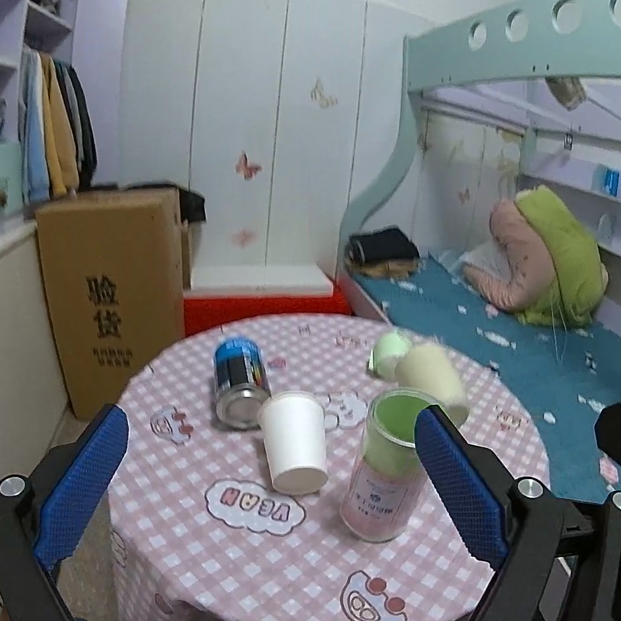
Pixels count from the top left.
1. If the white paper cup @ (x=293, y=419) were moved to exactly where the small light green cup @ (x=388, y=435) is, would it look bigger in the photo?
yes
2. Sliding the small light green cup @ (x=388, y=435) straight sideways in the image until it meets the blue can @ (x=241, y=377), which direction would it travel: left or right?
left
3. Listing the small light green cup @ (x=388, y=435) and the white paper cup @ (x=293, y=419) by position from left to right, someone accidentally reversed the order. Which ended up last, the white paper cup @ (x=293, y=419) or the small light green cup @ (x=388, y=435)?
the white paper cup
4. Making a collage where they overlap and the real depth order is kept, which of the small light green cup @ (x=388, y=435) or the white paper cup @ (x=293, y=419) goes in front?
the small light green cup
